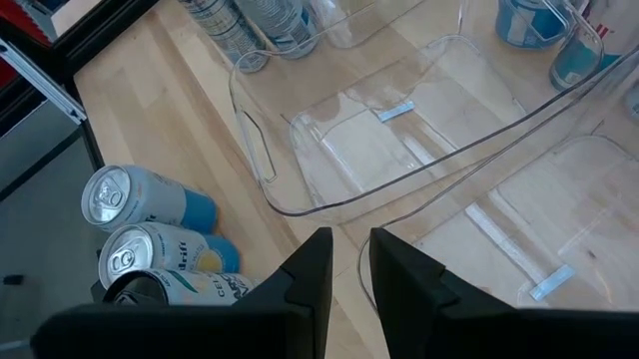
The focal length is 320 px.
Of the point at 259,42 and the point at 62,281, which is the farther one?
the point at 62,281

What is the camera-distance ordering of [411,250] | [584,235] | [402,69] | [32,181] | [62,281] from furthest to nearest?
[32,181] → [62,281] → [402,69] → [584,235] → [411,250]

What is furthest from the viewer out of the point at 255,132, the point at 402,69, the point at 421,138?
the point at 255,132

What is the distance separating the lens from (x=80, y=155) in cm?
185.6

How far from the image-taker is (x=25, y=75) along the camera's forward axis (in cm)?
47.8

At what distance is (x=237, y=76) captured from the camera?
438 millimetres

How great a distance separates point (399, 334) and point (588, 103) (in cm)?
33.2

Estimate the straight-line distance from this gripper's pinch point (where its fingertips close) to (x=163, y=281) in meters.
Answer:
0.151

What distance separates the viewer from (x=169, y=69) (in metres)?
0.487

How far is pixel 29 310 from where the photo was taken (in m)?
1.607

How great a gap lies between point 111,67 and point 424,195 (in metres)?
0.541

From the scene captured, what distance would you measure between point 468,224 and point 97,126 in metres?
0.540

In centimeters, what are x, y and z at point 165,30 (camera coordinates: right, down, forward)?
(-25.0, -24.4, 51.7)

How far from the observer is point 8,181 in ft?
6.530

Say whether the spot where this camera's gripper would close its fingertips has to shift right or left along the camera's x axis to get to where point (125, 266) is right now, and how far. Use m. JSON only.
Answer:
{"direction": "left", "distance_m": 0.163}

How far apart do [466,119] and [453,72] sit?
57 millimetres

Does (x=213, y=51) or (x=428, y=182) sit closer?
(x=428, y=182)

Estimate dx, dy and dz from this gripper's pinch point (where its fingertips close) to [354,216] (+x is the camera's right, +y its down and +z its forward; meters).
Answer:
(0.025, 0.017, 0.223)

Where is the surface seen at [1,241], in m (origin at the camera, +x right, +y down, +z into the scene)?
(-1.829, 0.344, 1.840)

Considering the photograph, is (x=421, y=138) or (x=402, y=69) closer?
(x=421, y=138)

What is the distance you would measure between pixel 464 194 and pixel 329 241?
9.93 inches

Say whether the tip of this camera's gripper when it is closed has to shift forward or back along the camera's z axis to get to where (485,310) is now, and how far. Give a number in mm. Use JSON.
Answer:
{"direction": "back", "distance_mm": 53}

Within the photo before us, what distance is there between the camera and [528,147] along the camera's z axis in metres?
0.300

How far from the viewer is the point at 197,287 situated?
224 mm

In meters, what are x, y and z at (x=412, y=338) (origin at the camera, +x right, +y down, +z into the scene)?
(0.020, 0.034, 0.069)

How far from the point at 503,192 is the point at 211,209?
0.303 metres

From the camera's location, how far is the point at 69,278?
158.6 cm
